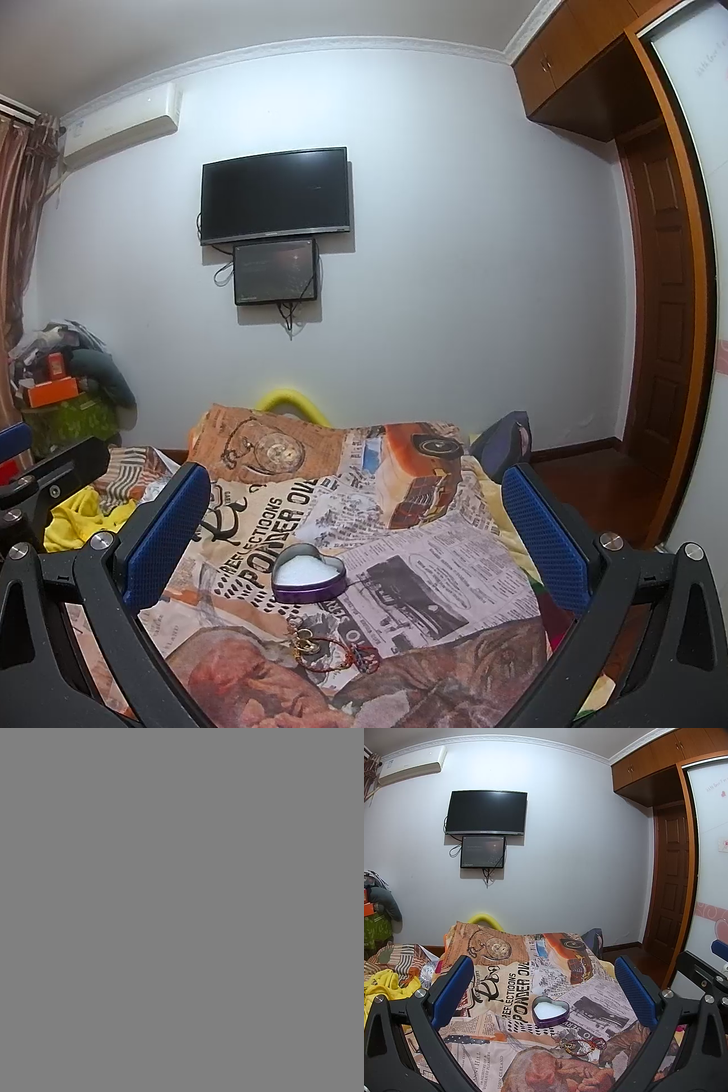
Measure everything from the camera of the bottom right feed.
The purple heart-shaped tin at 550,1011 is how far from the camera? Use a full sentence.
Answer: The camera's distance to the purple heart-shaped tin at 550,1011 comes out to 1.3 ft.
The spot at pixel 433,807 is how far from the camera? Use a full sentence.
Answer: The camera's distance to the spot at pixel 433,807 comes out to 3.8 ft.
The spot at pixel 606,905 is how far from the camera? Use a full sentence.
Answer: The camera's distance to the spot at pixel 606,905 comes out to 6.3 ft.
